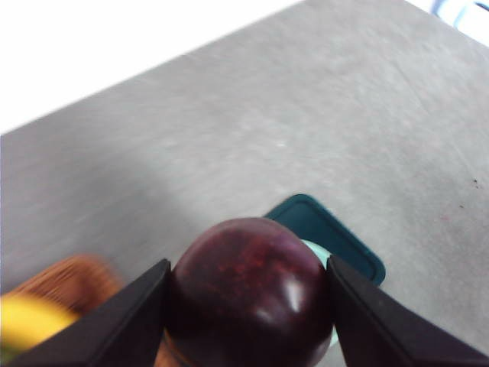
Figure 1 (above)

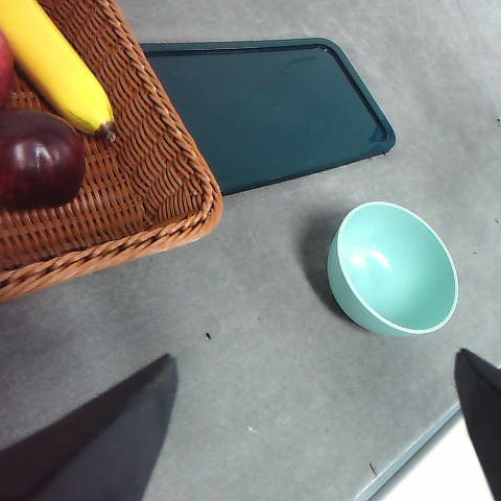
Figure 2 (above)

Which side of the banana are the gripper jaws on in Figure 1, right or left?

right

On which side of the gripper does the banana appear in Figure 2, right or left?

left

